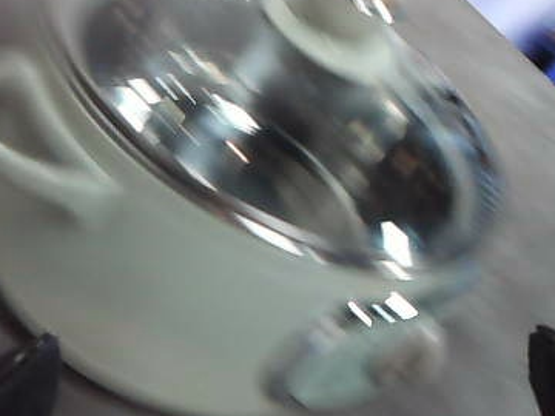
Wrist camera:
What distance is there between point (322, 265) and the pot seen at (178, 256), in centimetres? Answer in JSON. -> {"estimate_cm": 5.2}
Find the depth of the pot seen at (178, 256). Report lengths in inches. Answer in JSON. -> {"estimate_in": 9.9}
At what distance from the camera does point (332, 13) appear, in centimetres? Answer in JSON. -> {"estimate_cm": 29.5}
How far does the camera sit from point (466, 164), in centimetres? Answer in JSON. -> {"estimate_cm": 38.2}
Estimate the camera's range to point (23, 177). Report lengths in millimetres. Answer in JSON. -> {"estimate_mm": 237}
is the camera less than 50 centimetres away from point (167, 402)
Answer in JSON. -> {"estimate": true}
